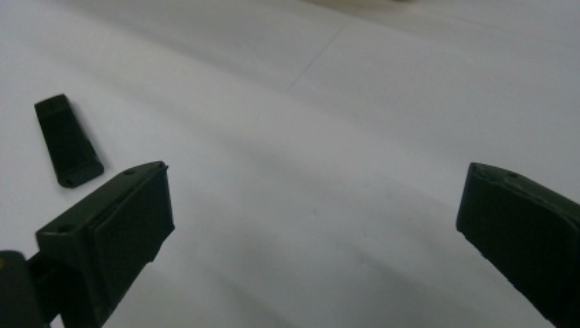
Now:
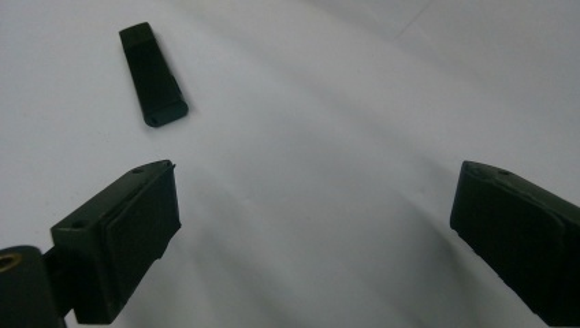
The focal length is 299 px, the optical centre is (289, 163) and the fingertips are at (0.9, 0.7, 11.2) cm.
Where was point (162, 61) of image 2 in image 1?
[77, 127]
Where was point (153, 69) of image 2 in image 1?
[68, 135]
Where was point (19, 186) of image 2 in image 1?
out of view
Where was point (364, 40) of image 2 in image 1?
[262, 93]
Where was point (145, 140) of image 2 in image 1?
[60, 200]
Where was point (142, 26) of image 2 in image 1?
[59, 98]
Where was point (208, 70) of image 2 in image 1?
[124, 131]
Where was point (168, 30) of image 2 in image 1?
[85, 99]
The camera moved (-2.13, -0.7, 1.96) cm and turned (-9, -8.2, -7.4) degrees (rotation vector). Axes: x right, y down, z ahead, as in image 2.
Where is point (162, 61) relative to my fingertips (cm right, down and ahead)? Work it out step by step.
Same point in image 1: (77, 127)
Lens distortion: small
Corrected for the turn = (77, 127) rotated by (9, 8.2, 7.4) degrees = (138, 60)
Parallax in x = 138 − 162 = -24 px
Pixels from centre = 138 − 289 = -151 px
Depth = (focal length × move right − pixels from centre × move ahead) ÷ parallax = (299 × (-2.13) − (-151) × 1.96) ÷ (-24) = (-636.87 − (-295.96)) ÷ (-24) = -340.91 ÷ (-24) = 14.2 cm
Right of the camera = (x − centre x) × depth ÷ focal length = (162 − 289) × 14.2 ÷ 299 = -6.0 cm
Down from the camera = (y − centre y) × depth ÷ focal length = (61 − 163) × 14.2 ÷ 299 = -4.8 cm
From the fingertips = (right, down, depth) − fingertips = (-6.0, -4.8, 14.2) − (0.9, 0.7, 11.2) = (-6.9, -5.5, 3.0) cm
Between the fingers? no
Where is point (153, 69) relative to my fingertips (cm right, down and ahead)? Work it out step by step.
Same point in image 1: (68, 135)
Lens distortion: small
Corrected for the turn = (68, 135) rotated by (9, 8.2, 7.4) degrees = (130, 67)
Parallax in x = 130 − 153 = -23 px
Pixels from centre = 130 − 289 = -159 px
Depth = (focal length × move right − pixels from centre × move ahead) ÷ parallax = (299 × (-2.13) − (-159) × 1.96) ÷ (-23) = (-636.87 − (-311.64)) ÷ (-23) = -325.23 ÷ (-23) = 14.1 cm
Right of the camera = (x − centre x) × depth ÷ focal length = (153 − 289) × 14.1 ÷ 299 = -6.4 cm
Down from the camera = (y − centre y) × depth ÷ focal length = (69 − 163) × 14.1 ÷ 299 = -4.4 cm
From the fingertips = (right, down, depth) − fingertips = (-6.4, -4.4, 14.1) − (0.9, 0.7, 11.2) = (-7.3, -5.1, 2.9) cm
Between the fingers? no
